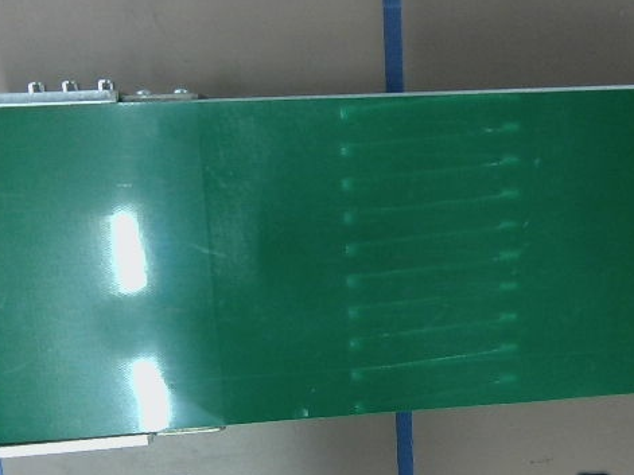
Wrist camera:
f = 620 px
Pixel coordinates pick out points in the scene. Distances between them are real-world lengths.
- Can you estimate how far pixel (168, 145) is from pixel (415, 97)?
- Approximately 10.9 cm.
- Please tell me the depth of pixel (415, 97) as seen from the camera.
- Approximately 27.6 cm.
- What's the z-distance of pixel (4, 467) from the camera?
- Approximately 35.8 cm.
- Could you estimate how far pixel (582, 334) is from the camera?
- Approximately 29.5 cm.
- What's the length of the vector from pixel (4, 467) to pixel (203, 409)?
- Approximately 15.6 cm.
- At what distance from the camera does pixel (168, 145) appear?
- Approximately 27.1 cm.
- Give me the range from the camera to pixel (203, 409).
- Approximately 28.7 cm.
